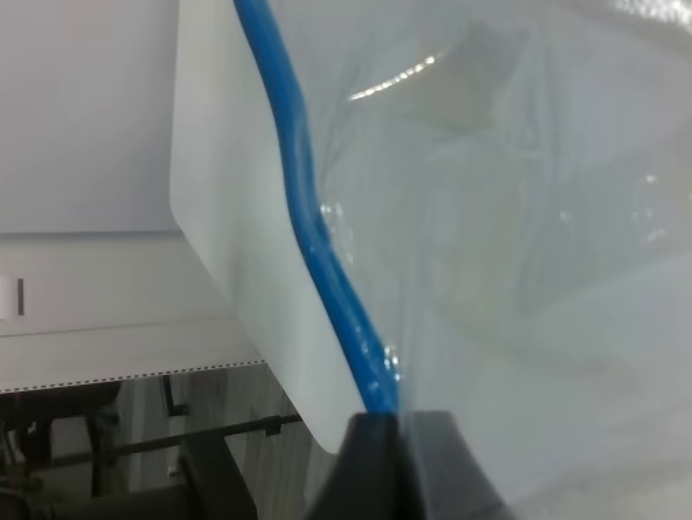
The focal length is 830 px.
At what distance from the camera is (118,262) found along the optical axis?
3.864 feet

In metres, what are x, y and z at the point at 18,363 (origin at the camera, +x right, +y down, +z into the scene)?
(-0.476, 0.150, 1.245)

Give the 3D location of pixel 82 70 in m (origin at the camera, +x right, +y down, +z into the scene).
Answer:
(-0.228, -0.165, 0.738)

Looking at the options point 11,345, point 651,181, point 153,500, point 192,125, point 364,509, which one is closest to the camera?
point 364,509

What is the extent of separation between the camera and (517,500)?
1.066 feet

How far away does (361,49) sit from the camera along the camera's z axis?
1.396 ft

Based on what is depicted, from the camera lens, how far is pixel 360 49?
42.6 centimetres

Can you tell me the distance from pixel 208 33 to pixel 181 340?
2.490 ft

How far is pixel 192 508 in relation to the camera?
50.4 centimetres

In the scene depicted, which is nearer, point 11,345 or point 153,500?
point 153,500

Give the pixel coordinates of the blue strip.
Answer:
[304, 189]

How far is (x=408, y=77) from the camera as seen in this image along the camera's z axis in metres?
0.394

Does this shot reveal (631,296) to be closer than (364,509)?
No

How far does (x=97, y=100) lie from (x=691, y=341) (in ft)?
2.048

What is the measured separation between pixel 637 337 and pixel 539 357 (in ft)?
0.162

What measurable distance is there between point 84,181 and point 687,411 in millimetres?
672

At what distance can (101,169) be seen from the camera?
812 mm

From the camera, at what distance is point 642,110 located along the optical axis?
27.4 cm
